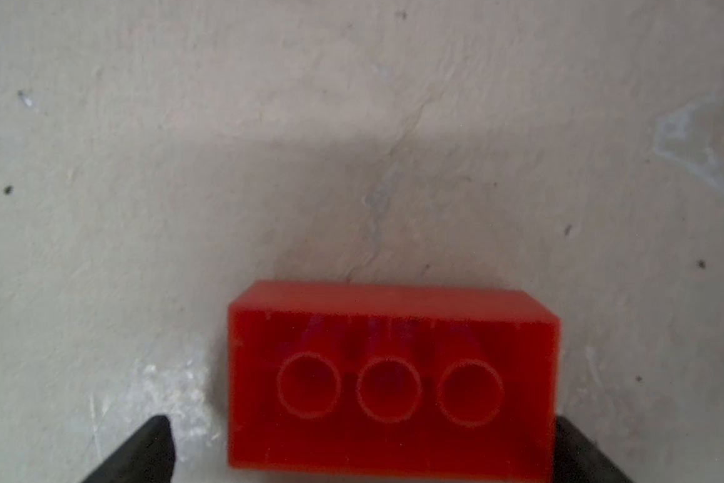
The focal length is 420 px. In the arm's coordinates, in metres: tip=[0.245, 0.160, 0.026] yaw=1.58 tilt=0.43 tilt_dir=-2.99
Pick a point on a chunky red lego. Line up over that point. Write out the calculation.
Chunky red lego: at (383, 379)
Spot straight below the gripper: (353, 453)
Error right in the picture ≈ 0.007 m
Error up in the picture ≈ 0.018 m
Picture right, in the arm's axes = (cos(yaw), sin(yaw)) = (cos(1.58), sin(1.58)) = (-0.009, 1.000)
Picture up, in the arm's axes = (-sin(yaw), cos(yaw)) = (-1.000, -0.009)
Move = error right * picture right + error up * picture up = 0.007 * (-0.009, 1.000) + 0.018 * (-1.000, -0.009) = (-0.018, 0.007) m
Target = tip + move = (0.245, 0.160) + (-0.018, 0.007) = (0.227, 0.167) m
Distance to move = sqrt((-0.018)^2 + 0.007^2) = 0.019 m
Lined up already (within 0.02 m)? 0.019 < 0.02, so yes
